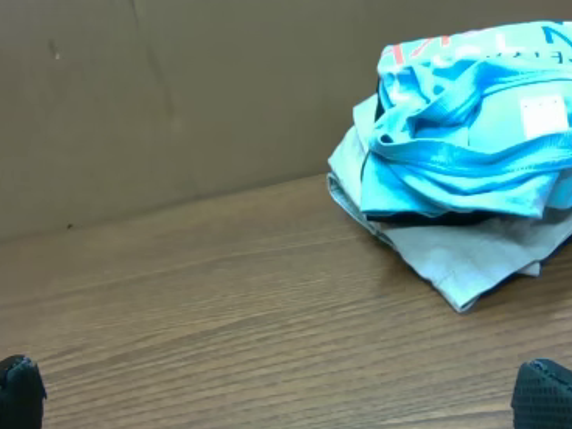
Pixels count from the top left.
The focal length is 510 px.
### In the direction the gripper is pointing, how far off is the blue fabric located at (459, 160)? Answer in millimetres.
About 253 mm, forward only.

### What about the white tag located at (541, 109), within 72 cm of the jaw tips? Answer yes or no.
Yes

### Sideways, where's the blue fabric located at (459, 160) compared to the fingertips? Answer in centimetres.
I'd say 12.3 cm to the right.

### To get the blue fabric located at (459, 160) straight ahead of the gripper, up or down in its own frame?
It's down in the gripper's frame.

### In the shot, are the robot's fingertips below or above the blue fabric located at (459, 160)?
In the shot, the robot's fingertips are below the blue fabric located at (459, 160).

